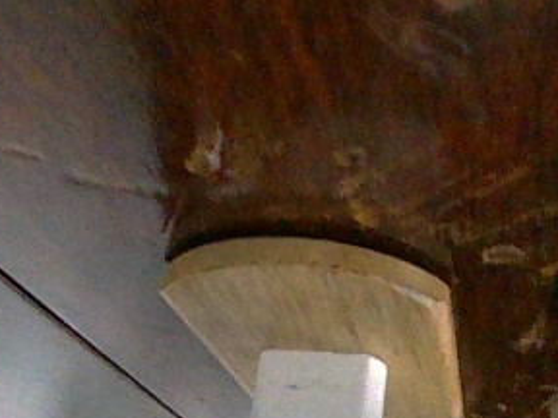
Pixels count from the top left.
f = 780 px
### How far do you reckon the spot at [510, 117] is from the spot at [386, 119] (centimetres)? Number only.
0.8

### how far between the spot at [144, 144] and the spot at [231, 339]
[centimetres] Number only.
2.7

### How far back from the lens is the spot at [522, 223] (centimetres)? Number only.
6.4

